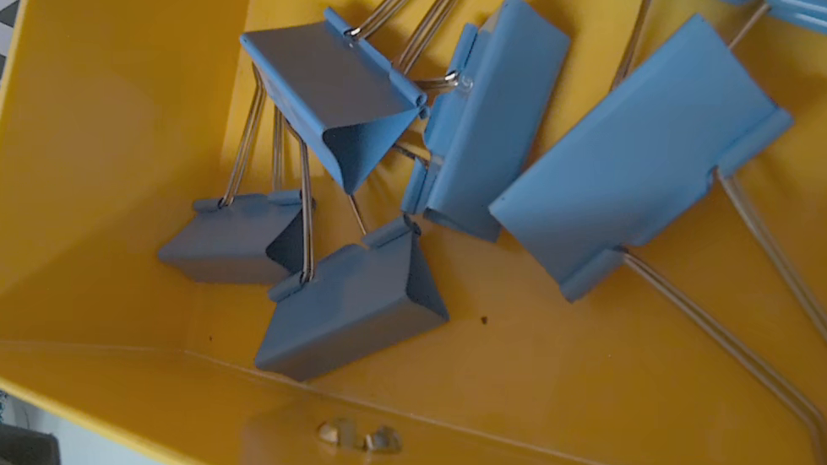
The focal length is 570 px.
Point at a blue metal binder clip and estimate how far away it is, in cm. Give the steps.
Pixel: (498, 82)
Edges: (437, 96), (535, 133)
Size in pixels = √((535 − 437)² + (133 − 96)²) = 105 px
Physical size ≈ 2.6 cm
Depth = focal length × physical size / size in pixels = 570 × 2.6 / 105 = 14.1 cm
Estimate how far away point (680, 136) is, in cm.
10.6
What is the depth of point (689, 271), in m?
0.117
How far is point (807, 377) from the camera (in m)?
0.104
